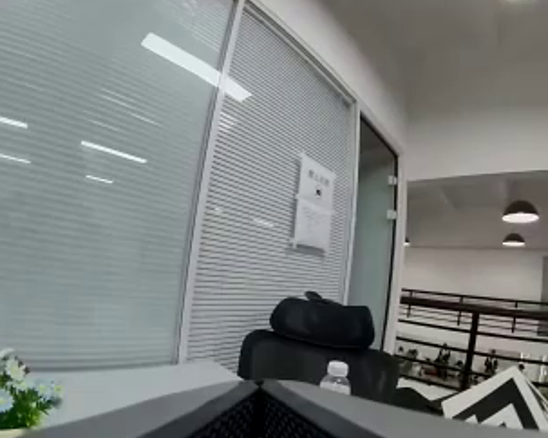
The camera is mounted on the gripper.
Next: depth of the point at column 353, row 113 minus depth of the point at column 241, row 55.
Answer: 2.3 ft
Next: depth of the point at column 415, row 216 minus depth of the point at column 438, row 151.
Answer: 8.7 ft
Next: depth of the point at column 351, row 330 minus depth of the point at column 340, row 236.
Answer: -2.8 ft
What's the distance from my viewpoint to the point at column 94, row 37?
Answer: 2.4 ft
